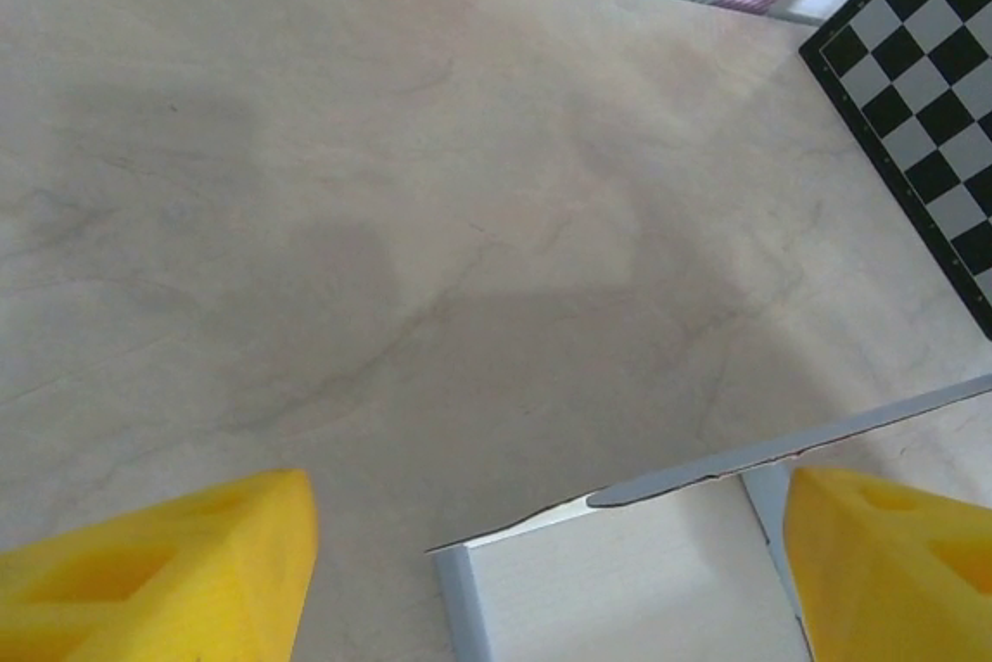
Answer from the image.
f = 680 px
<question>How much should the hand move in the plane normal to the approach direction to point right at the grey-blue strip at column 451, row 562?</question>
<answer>Shift 42 millimetres left and 188 millimetres down.</answer>
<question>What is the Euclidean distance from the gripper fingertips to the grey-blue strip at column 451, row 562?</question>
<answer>Around 240 millimetres to the grey-blue strip at column 451, row 562.</answer>
